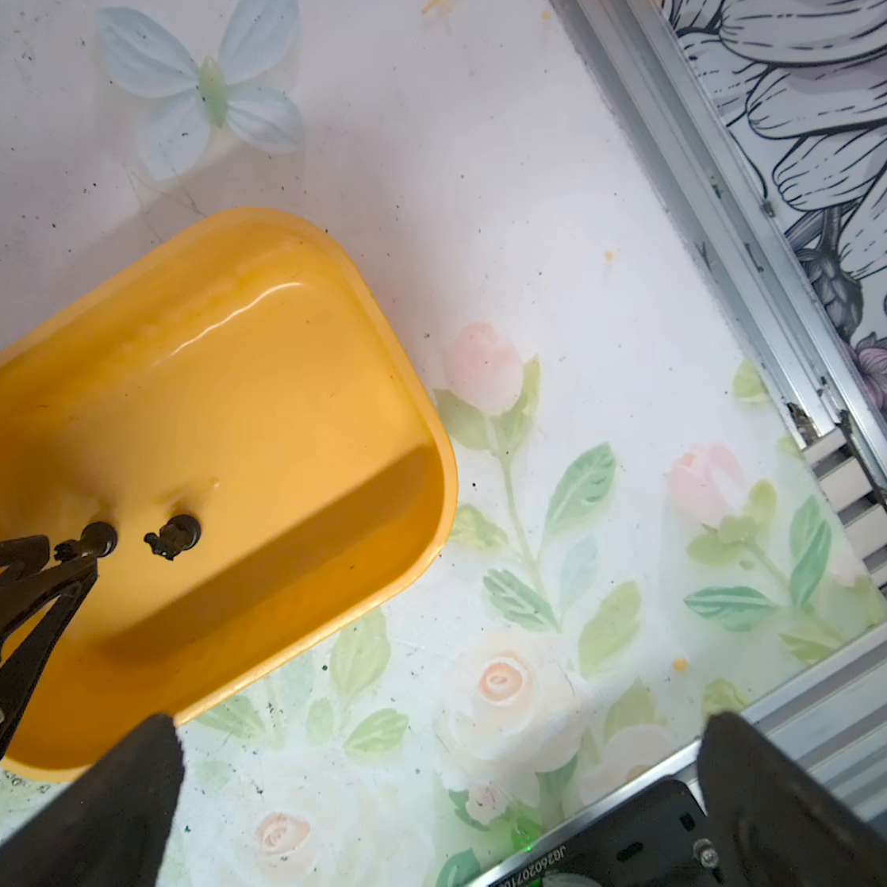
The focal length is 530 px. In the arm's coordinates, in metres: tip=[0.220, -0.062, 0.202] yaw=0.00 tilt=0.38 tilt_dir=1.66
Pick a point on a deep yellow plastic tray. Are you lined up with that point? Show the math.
Deep yellow plastic tray: at (220, 393)
Where the gripper would land: (446, 537)
Offset right in the image ≈ -0.121 m
Offset up in the image ≈ 0.056 m
Image right, in the arm's axes = (cos(yaw), sin(yaw)) = (cos(0.00), sin(0.00)) = (1.000, 0.000)
Image up, in the arm's axes = (-sin(yaw), cos(yaw)) = (0.000, 1.000)
Move = offset right · image right + offset up · image up = -0.121 · (1.000, 0.000) + 0.056 · (0.000, 1.000) = (-0.121, 0.056) m
Target = tip + move = (0.220, -0.062) + (-0.121, 0.056) = (0.099, -0.006) m
Length of the move = √((-0.121)² + 0.056²) = 0.133 m
Lined up (within 0.02 m)? 0.133 ≥ 0.02, so no
